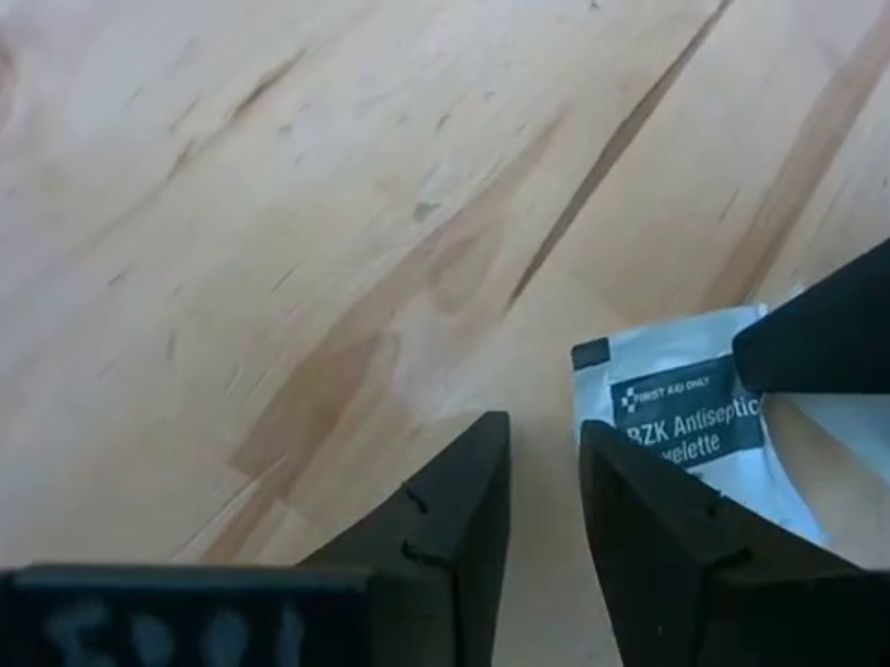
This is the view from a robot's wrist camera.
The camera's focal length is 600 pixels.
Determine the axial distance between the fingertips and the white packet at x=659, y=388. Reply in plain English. About 0.5 inches.
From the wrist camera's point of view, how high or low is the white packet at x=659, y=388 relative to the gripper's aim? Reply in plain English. Should be 0.2 inches up.
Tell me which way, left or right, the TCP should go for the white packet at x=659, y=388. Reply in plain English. Easy: right.
